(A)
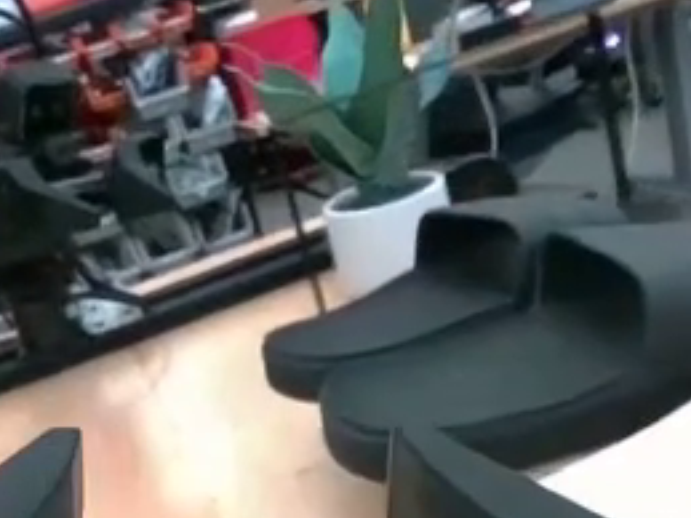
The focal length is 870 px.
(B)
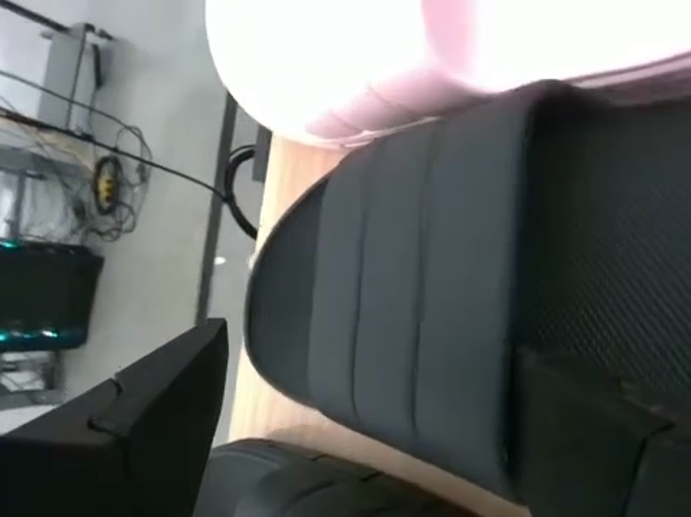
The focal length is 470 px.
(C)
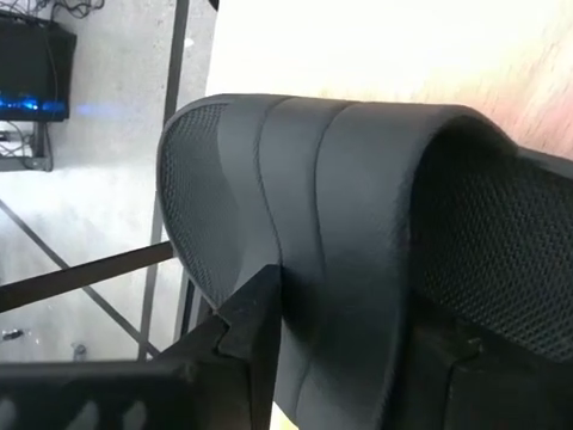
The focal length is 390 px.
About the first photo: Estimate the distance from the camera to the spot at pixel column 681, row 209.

approximately 3.25 meters

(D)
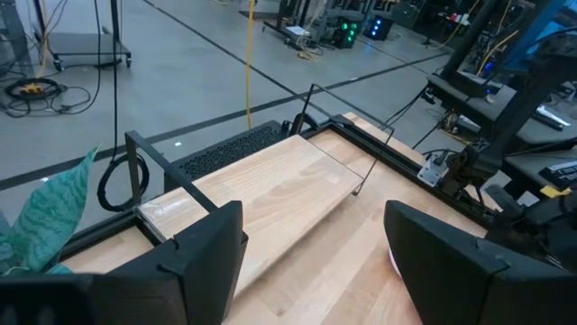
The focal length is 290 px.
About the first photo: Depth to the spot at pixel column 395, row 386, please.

approximately 0.39 meters

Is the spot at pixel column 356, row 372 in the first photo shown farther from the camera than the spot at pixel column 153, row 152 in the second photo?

nope

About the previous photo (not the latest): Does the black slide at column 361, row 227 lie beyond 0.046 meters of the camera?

yep

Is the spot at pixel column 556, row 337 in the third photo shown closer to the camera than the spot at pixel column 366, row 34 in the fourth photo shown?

yep

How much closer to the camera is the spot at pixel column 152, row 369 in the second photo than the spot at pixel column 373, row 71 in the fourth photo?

4.39 meters

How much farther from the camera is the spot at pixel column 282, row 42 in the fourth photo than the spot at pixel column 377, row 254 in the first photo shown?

3.64 meters

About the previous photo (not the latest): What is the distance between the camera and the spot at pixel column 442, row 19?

approximately 0.11 meters

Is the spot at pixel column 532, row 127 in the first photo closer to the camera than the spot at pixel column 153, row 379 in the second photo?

nope

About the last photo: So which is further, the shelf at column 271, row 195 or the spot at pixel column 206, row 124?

the spot at pixel column 206, row 124

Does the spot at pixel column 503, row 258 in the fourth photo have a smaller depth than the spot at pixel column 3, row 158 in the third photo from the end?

yep

